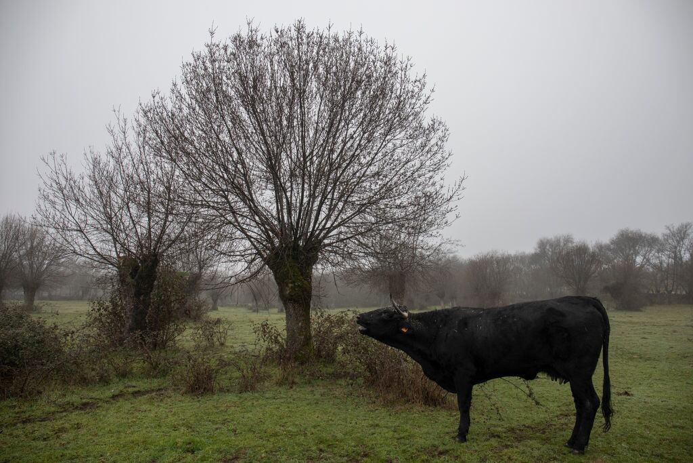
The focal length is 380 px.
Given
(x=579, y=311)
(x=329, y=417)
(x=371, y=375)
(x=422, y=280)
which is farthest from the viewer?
(x=422, y=280)

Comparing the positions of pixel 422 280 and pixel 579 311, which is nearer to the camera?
pixel 579 311

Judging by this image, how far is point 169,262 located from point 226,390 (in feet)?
23.1

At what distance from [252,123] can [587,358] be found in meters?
10.1

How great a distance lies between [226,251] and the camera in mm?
11891

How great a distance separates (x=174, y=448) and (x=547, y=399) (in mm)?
8564

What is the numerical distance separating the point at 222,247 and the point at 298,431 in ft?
21.6

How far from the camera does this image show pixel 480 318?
6.95 meters

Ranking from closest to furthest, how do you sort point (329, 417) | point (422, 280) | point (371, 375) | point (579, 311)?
point (579, 311) → point (329, 417) → point (371, 375) → point (422, 280)

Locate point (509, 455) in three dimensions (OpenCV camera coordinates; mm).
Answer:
(2569, 3521, 5918)

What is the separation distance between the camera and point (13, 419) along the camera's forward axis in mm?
7492

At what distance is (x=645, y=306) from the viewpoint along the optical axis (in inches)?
1722

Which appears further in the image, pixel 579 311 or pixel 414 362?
pixel 414 362

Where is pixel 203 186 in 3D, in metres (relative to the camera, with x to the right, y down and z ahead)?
(-4.36, -1.38, 11.47)

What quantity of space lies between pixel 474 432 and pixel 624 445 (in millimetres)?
2394

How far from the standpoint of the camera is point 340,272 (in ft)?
42.1

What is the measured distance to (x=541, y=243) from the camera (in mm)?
74188

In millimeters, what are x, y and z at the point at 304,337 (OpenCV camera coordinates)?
(-1376, 3435, 12250)

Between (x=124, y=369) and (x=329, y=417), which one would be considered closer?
(x=329, y=417)

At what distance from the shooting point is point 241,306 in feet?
171

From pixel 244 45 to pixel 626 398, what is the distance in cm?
1422

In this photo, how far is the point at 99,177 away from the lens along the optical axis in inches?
590

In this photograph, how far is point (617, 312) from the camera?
4012cm
